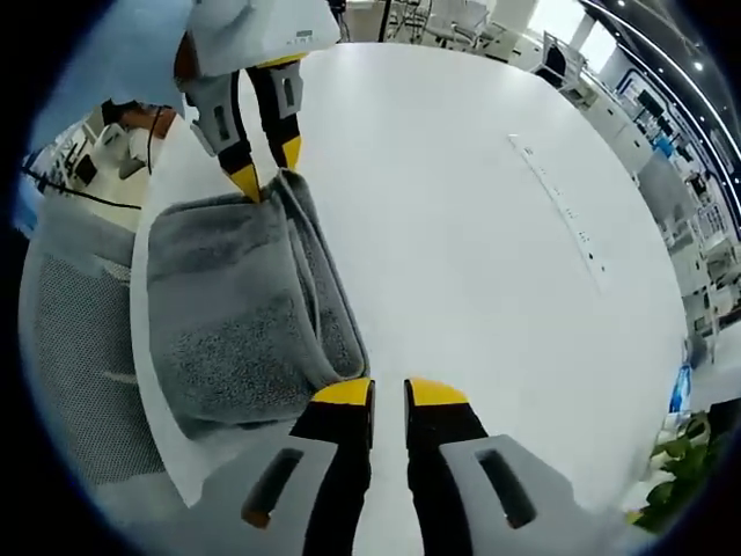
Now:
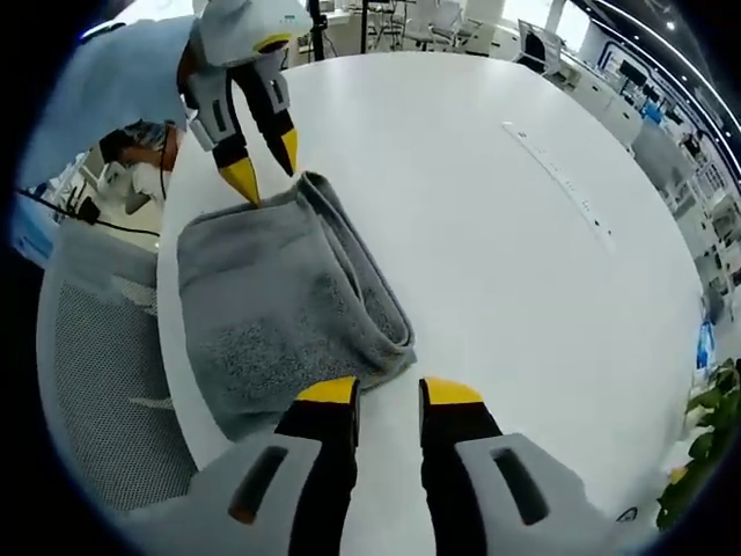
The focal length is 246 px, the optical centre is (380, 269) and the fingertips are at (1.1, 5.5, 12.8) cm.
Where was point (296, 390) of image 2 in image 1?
[250, 407]
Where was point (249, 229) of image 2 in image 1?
[219, 228]
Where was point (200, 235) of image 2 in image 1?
[172, 228]
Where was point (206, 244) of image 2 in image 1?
[176, 239]
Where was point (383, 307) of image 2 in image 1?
[342, 333]
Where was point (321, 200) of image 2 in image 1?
[294, 206]
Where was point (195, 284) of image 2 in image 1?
[161, 280]
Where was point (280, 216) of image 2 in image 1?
[251, 215]
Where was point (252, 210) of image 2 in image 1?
[228, 204]
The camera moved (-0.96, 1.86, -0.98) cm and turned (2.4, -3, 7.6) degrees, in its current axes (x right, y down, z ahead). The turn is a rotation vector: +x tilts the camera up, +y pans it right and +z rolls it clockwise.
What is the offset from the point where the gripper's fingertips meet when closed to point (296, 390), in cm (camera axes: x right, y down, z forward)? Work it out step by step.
In image 1: (250, 407)
Lens distortion: too large to triangulate
Estimated depth ≈ 13.3 cm
Right of the camera ≈ -5.2 cm
Down from the camera ≈ 7.5 cm
From the fingertips = (right, down, depth) - fingertips = (-5.2, 7.5, 13.3) - (1.1, 5.5, 12.8) = (-6.3, 2.0, 0.5) cm
Is that point where the fingertips would close? no
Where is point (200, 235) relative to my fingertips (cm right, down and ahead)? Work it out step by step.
In image 1: (172, 228)
Lens distortion: too large to triangulate
Estimated depth ≈ 17.2 cm
Right of the camera ≈ -15.9 cm
Down from the camera ≈ -3.0 cm
From the fingertips = (right, down, depth) - fingertips = (-15.9, -3.0, 17.2) - (1.1, 5.5, 12.8) = (-17.0, -8.5, 4.4) cm
Is that point where the fingertips would close? no
